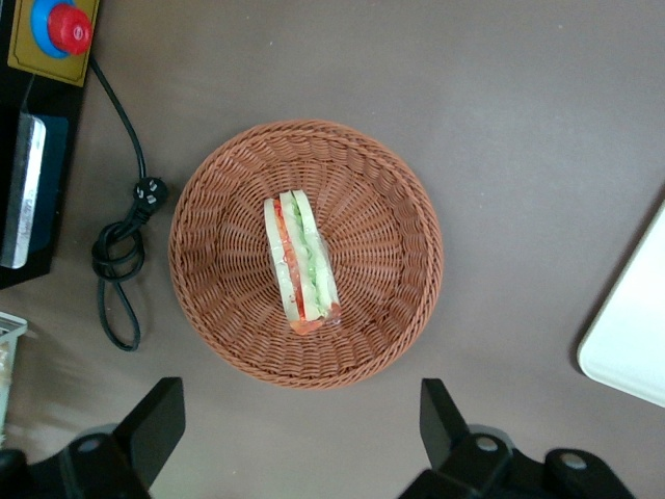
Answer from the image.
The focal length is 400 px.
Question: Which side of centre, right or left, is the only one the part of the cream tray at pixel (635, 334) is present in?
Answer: right

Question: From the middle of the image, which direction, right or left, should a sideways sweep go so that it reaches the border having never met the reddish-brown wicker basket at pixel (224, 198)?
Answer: right

